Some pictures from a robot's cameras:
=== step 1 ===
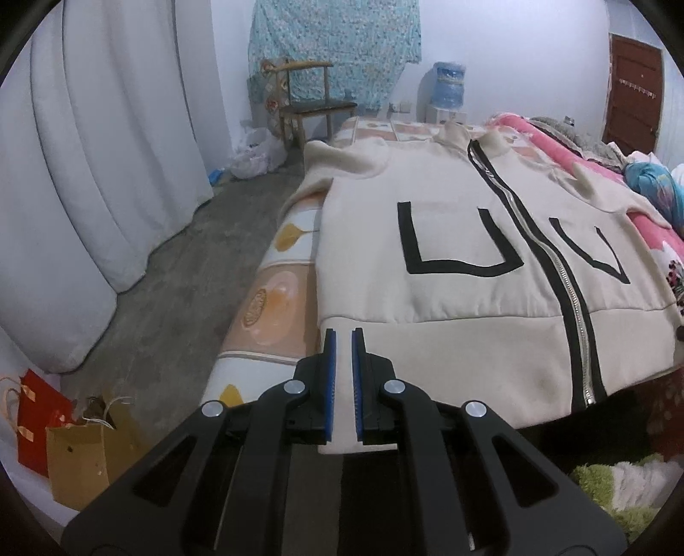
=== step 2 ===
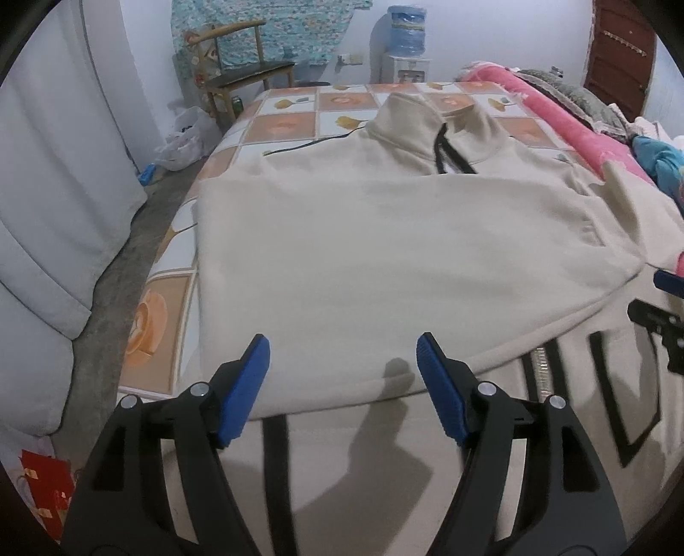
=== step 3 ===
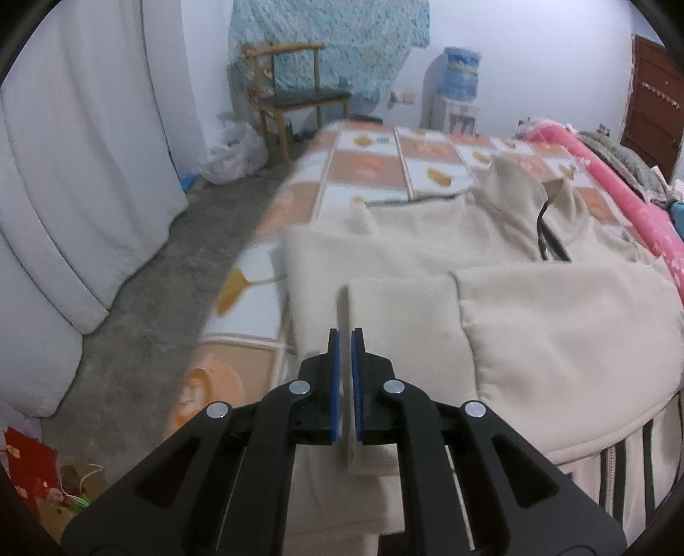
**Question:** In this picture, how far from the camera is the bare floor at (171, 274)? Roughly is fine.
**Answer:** Roughly 34 inches.

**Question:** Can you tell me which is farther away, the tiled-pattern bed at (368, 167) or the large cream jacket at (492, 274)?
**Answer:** The tiled-pattern bed.

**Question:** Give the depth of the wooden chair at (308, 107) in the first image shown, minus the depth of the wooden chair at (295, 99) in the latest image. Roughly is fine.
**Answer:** 11 inches.

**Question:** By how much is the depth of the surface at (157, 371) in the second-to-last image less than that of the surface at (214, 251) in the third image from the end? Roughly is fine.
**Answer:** 36 inches.

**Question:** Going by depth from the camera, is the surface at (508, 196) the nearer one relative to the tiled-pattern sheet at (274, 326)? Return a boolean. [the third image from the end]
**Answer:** False

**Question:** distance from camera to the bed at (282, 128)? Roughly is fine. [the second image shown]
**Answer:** Roughly 12 inches.

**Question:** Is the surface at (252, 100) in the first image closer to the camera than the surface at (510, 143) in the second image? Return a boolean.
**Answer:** False

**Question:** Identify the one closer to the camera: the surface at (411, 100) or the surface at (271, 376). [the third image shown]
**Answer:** The surface at (271, 376).

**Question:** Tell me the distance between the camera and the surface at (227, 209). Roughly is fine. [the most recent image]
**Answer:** Roughly 45 inches.

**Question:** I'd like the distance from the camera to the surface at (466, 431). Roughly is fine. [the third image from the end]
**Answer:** Roughly 2 inches.

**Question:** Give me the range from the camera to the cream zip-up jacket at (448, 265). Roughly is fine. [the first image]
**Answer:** Roughly 9 inches.

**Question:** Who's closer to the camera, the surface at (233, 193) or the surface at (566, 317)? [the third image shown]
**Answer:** The surface at (566, 317).

